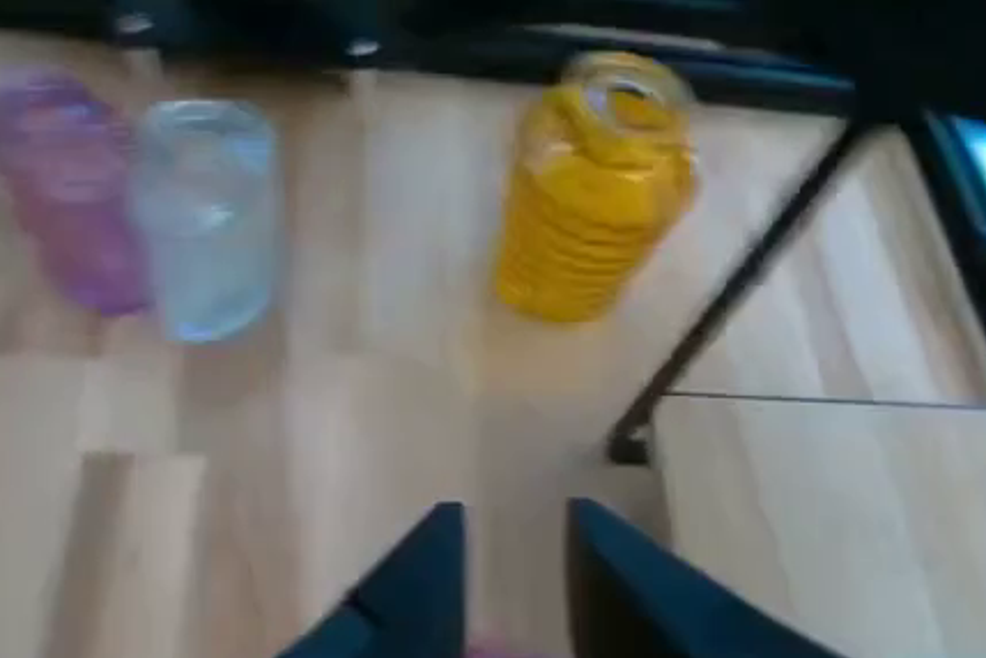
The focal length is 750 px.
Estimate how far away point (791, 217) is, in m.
0.178
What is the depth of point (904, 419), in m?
0.277
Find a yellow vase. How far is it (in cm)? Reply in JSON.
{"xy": [603, 178], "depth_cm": 26.2}
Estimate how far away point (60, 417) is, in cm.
28.1
